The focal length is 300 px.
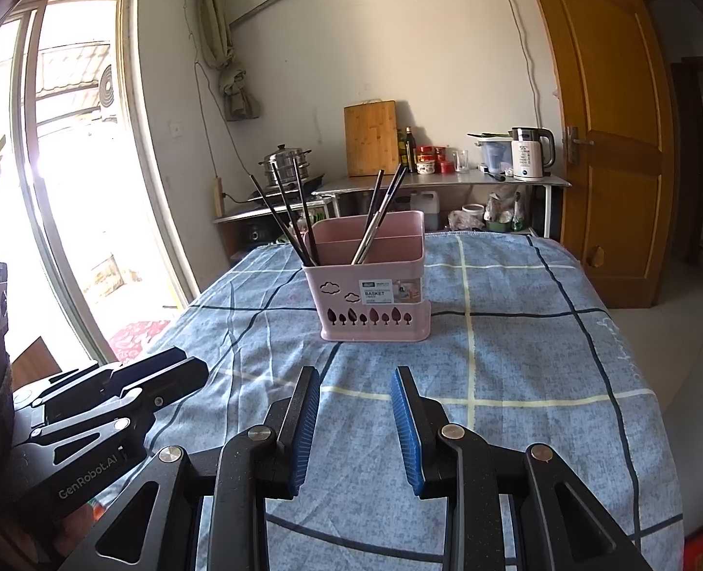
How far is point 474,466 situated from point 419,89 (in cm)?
179.1

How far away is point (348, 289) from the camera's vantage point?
0.358 m

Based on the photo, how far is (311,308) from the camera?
0.475 meters

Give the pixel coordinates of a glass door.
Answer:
(78, 169)

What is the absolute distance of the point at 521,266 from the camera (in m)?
0.481

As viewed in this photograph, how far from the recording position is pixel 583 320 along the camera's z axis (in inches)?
12.40

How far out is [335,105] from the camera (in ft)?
5.140

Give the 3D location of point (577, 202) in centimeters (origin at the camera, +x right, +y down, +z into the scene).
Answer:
(108.5, -41.8, 110.1)

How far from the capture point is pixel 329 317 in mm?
391

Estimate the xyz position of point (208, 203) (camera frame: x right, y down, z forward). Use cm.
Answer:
(-81.9, -47.5, 153.1)

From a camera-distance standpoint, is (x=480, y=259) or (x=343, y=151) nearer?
(x=480, y=259)

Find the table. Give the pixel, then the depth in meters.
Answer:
[549,363], 0.274 meters

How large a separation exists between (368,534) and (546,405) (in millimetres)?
204

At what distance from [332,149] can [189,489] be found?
1.875 metres

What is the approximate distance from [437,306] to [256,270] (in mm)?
435

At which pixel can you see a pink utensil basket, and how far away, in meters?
[372, 285], 0.348 meters

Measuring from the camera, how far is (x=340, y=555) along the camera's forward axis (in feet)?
0.505

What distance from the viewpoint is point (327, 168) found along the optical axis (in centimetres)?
176.9

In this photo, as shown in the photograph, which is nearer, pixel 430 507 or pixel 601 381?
pixel 430 507

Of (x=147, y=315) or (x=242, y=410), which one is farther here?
(x=147, y=315)
